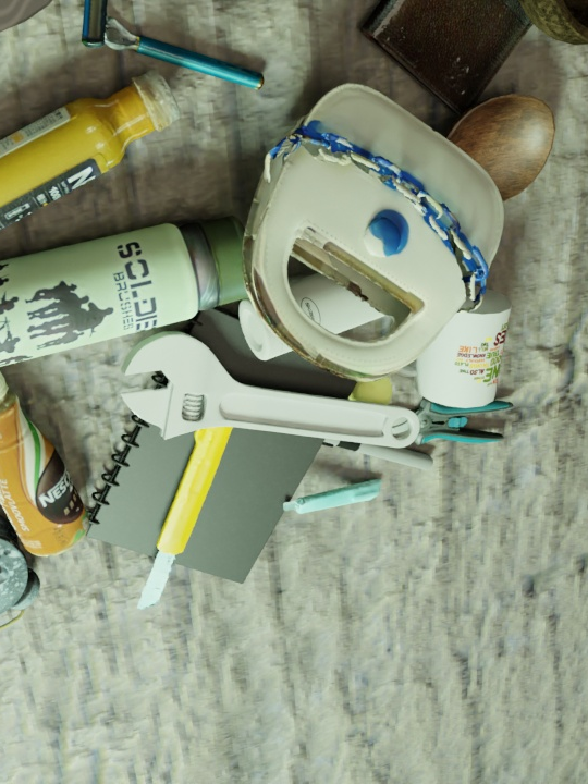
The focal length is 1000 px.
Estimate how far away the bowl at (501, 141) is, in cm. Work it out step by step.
Opposite edges: (470, 109), (534, 180)
True size parallel to the image plane ~ 8.0 cm
Apparent size = sqrt((534 - 470)**2 + (180 - 109)**2) = 96 px
Depth = focal length * true size / apparent size = 1000 * 8.0 / 96 = 83.3 cm
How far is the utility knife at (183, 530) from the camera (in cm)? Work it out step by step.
Opposite edges: (214, 427), (151, 606)
True size parallel to the image plane ~ 16.4 cm
Apparent size = sqrt((214 - 151)**2 + (606 - 427)**2) = 190 px
Depth = focal length * true size / apparent size = 1000 * 16.4 / 190 = 86.3 cm
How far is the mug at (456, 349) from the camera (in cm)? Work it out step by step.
Opposite edges: (489, 291), (488, 404)
True size parallel to the image plane ~ 10.1 cm
Apparent size = sqrt((489 - 488)**2 + (404 - 291)**2) = 113 px
Depth = focal length * true size / apparent size = 1000 * 10.1 / 113 = 89.4 cm
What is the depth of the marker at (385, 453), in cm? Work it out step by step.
Opposite edges: (324, 441), (432, 466)
True size parallel to the image plane ~ 10.5 cm
Apparent size = sqrt((432 - 324)**2 + (466 - 441)**2) = 111 px
Depth = focal length * true size / apparent size = 1000 * 10.5 / 111 = 94.6 cm
